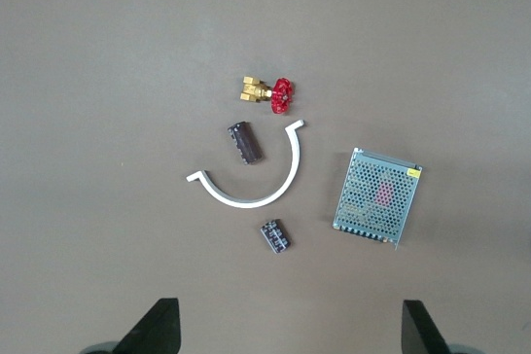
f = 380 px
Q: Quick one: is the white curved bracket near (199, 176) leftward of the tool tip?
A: Yes
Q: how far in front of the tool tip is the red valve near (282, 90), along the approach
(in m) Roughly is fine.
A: 0.38m
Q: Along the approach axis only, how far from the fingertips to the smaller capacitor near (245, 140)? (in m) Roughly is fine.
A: 0.41m
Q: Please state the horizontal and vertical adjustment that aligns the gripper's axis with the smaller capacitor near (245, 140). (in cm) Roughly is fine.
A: 9cm to the left, 8cm up
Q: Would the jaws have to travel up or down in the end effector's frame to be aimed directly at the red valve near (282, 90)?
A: Up
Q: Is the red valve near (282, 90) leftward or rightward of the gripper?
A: Left
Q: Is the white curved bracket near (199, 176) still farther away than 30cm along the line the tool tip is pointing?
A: Yes
